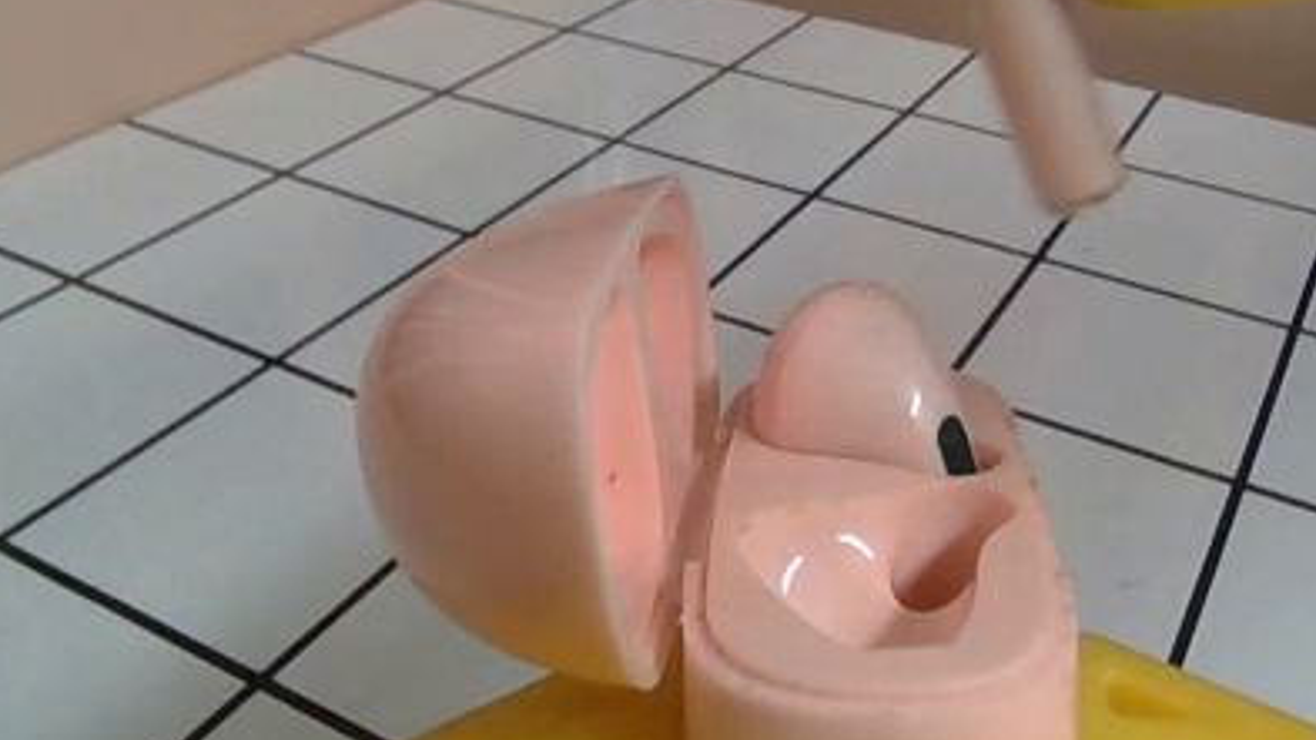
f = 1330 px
A list of the two items meant to run from right to left was accidentally written left to right. Which item heads that mistaken list, the earbud at (852,383) or the lid? Answer: the lid
Suppose something hits the lid on the side next to the earbud at (852,383). Does the lid move right or left in the image? Answer: left
